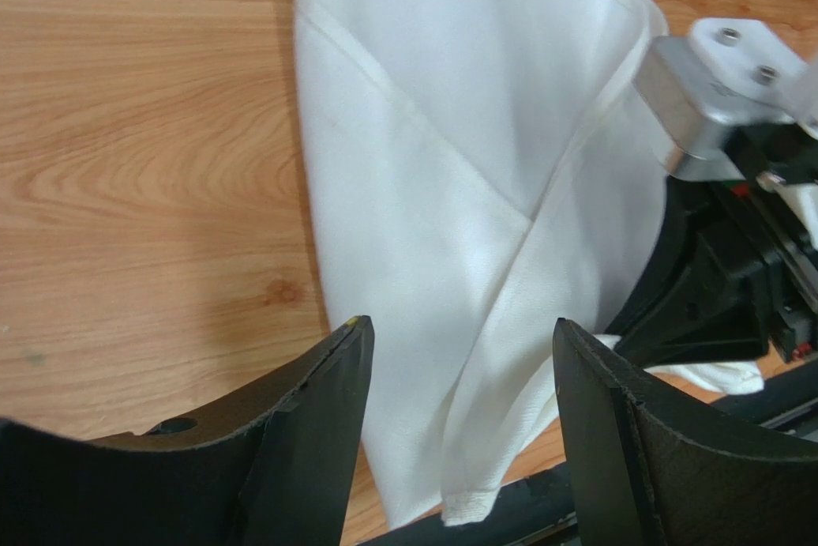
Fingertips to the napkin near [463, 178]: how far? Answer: 0.125 m
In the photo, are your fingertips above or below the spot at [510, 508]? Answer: above
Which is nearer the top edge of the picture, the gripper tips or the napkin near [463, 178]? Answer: the napkin near [463, 178]
